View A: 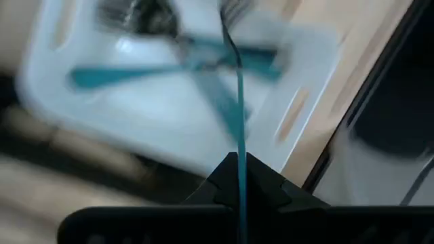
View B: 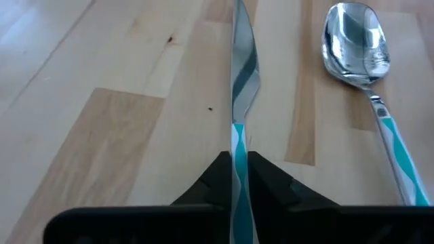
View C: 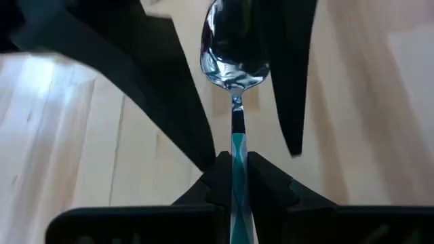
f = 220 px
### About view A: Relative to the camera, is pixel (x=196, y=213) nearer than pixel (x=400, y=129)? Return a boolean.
True

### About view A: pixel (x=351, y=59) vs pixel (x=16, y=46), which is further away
Pixel (x=351, y=59).

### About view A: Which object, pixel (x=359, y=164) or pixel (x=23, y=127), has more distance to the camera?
Pixel (x=359, y=164).

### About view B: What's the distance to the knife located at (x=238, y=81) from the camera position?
Roughly 5 inches.

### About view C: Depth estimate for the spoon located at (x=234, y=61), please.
Roughly 4 inches.

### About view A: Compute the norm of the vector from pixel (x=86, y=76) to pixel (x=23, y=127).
Roughly 3 inches.

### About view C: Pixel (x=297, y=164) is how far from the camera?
Roughly 5 inches.

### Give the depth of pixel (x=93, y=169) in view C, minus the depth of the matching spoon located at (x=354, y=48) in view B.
3 inches.

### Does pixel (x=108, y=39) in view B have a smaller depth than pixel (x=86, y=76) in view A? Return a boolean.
True

